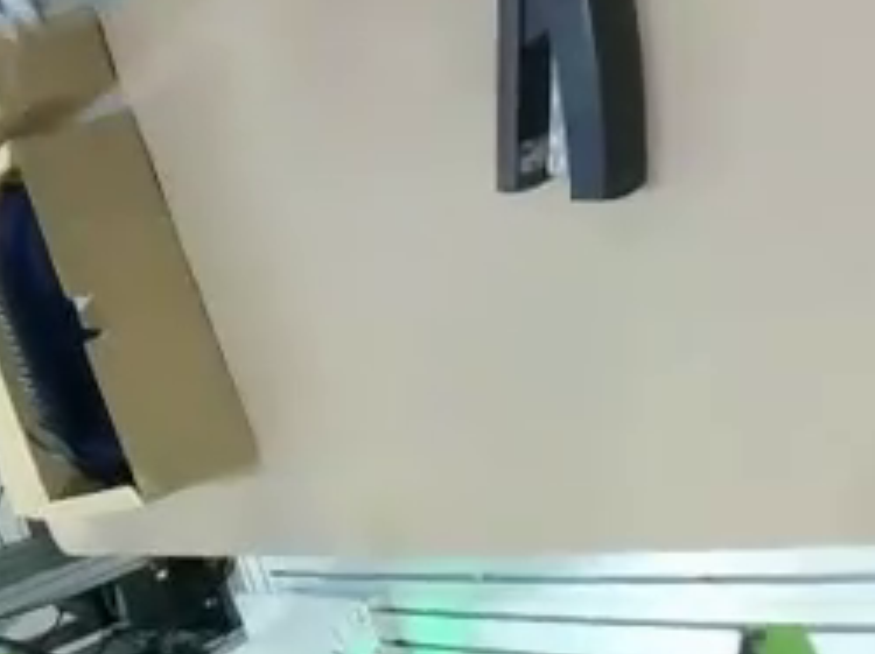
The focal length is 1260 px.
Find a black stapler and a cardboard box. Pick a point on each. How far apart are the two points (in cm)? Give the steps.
Black stapler: at (572, 64), depth: about 44.6 cm
Cardboard box: at (96, 197), depth: about 76.9 cm
Gap across the image: about 23.0 cm
Depth gap = 76.9 - 44.6 = 32.3 cm
Distance = sqrt(gap across the image^2 + depth gap^2) = sqrt(23.0^2 + 32.3^2) = 39.7 cm
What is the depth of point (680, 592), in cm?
72.1
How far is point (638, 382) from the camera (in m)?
0.504
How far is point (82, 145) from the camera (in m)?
0.771
